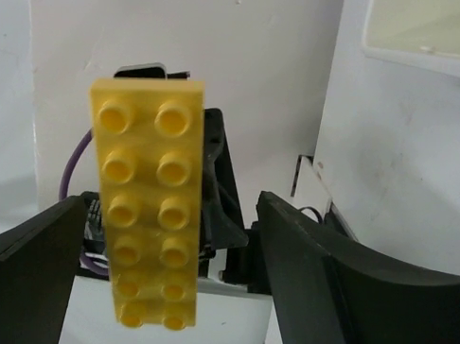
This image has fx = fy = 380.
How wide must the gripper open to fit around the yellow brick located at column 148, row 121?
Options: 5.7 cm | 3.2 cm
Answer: 3.2 cm
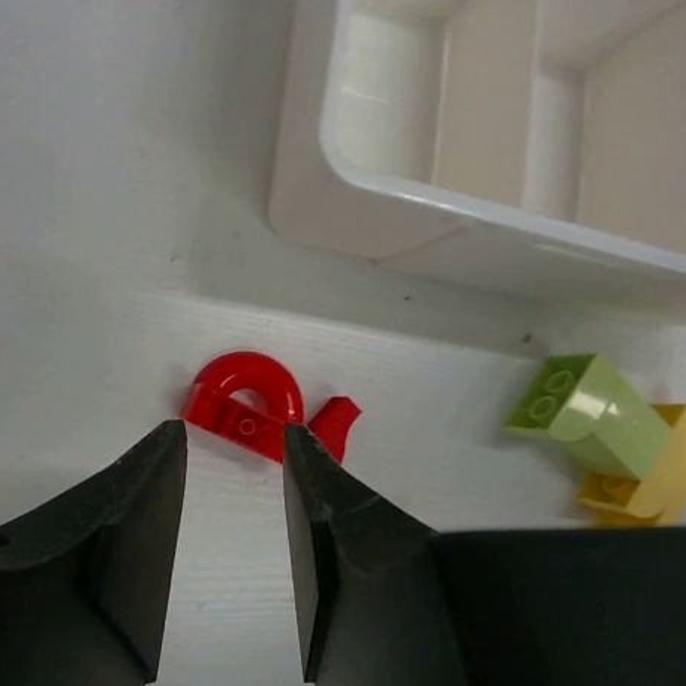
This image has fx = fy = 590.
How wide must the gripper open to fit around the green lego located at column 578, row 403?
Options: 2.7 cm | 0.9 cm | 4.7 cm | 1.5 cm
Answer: 4.7 cm
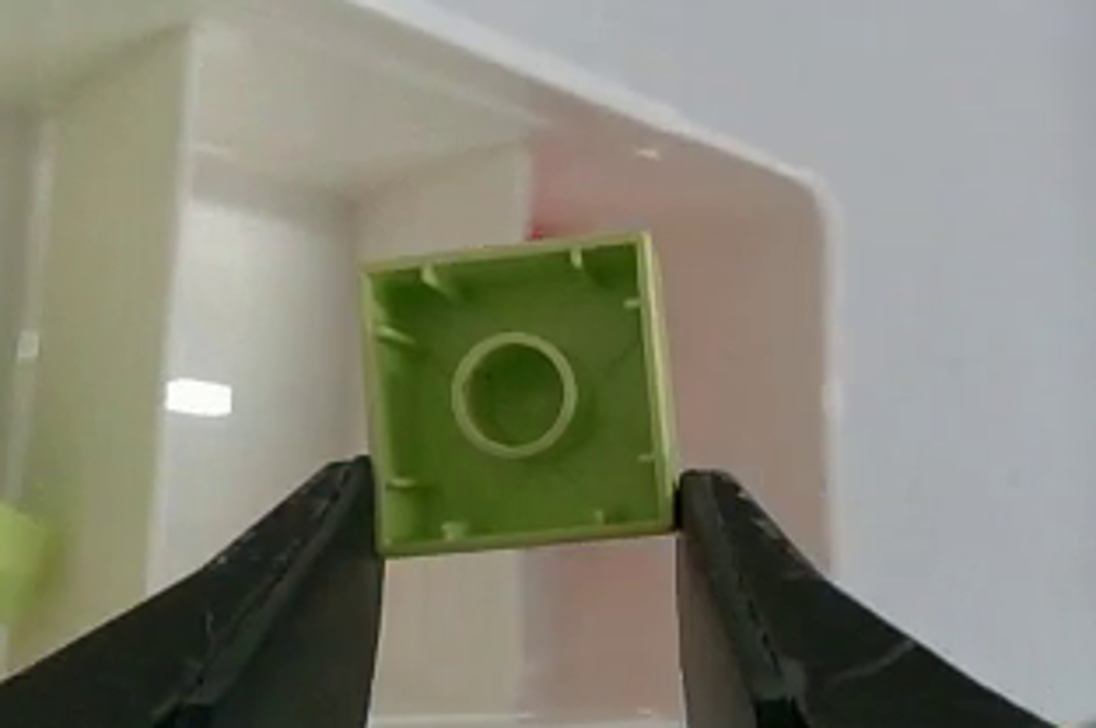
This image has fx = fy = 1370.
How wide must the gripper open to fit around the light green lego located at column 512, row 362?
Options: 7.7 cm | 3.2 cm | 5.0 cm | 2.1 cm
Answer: 3.2 cm
